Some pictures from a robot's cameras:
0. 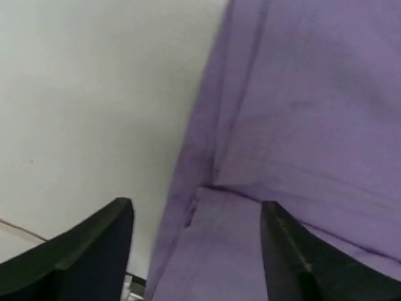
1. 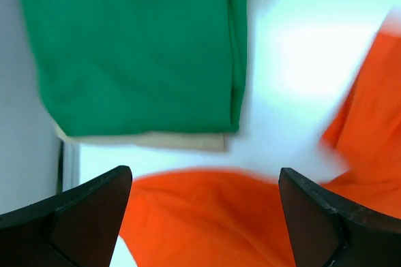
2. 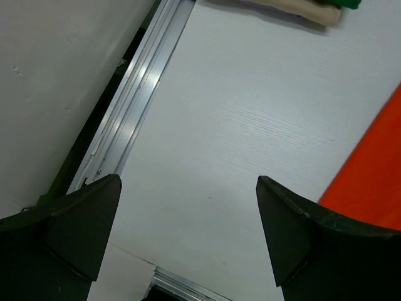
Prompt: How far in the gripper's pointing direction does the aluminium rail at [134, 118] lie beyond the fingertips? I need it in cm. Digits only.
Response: 23.9

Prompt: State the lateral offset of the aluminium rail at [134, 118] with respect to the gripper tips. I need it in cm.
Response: 10.3 to the left

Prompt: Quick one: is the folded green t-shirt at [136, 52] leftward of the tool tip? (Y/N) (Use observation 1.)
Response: Y.

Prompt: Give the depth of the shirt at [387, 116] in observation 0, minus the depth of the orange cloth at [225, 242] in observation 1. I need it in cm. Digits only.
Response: -13.4

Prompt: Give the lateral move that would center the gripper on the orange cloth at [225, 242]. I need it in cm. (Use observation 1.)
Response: 2.0 to the right

